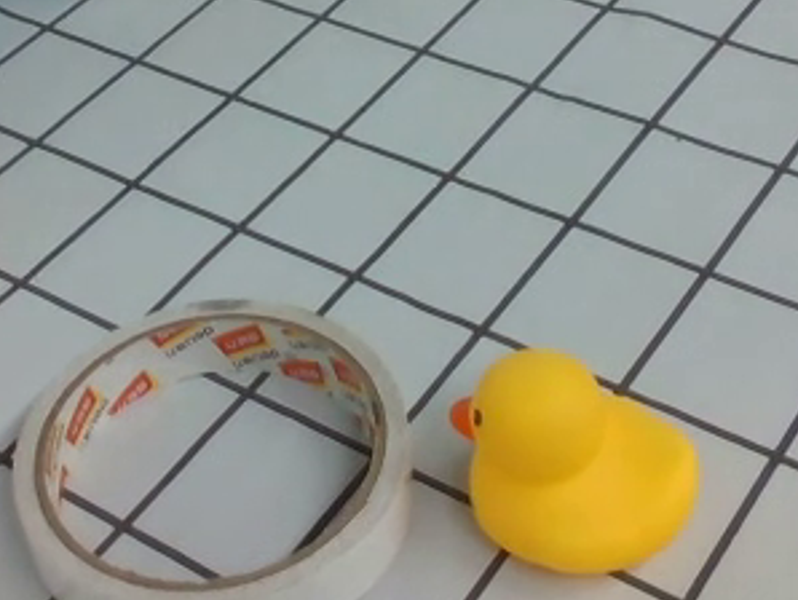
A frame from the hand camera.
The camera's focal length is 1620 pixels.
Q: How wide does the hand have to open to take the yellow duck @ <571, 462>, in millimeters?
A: The yellow duck @ <571, 462>: about 54 millimeters.
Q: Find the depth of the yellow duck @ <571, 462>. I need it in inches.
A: The camera is 14.1 inches from the yellow duck @ <571, 462>.
